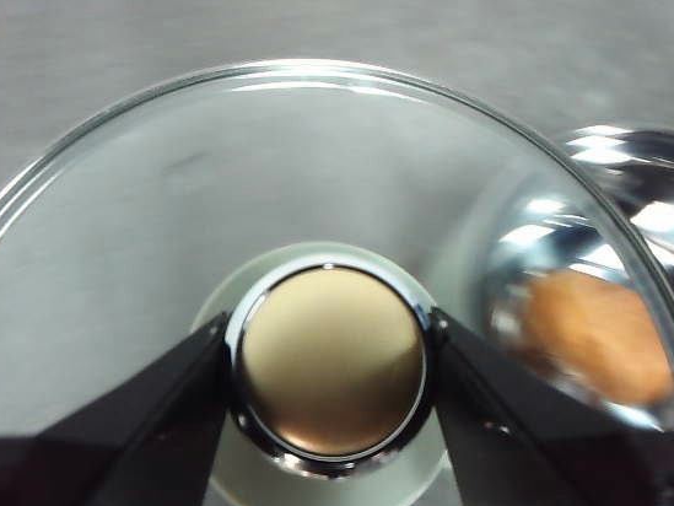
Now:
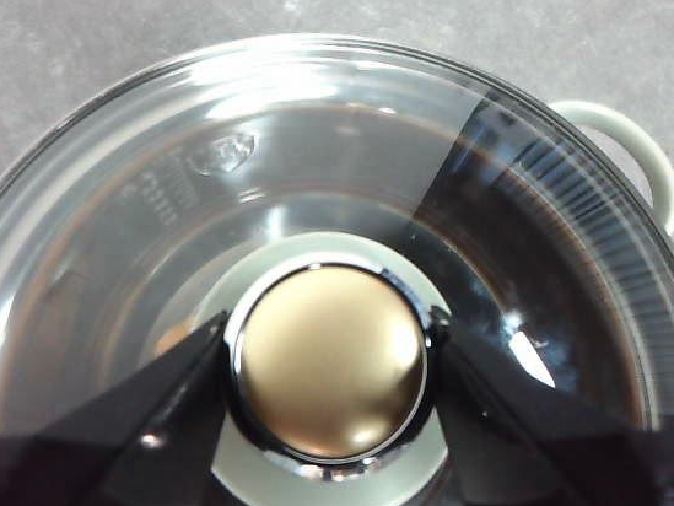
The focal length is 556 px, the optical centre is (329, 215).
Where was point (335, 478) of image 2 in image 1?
moved
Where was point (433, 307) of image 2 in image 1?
on the gripper
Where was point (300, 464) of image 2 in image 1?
moved
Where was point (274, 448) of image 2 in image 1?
moved
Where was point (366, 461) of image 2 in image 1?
moved
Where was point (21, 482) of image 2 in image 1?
on the gripper
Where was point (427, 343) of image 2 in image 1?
moved
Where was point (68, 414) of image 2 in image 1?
on the gripper
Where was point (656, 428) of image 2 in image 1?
on the gripper
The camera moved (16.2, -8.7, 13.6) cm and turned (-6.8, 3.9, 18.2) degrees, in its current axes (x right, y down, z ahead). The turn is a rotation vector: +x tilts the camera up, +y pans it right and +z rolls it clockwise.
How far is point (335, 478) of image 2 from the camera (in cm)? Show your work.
Match in image 1: it moved, so can't triangulate
Estimated depth ≈ 11.6 cm
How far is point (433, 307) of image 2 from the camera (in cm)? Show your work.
Match in image 1: it moves with the camera, so can't triangulate
Estimated depth ≈ 13.6 cm
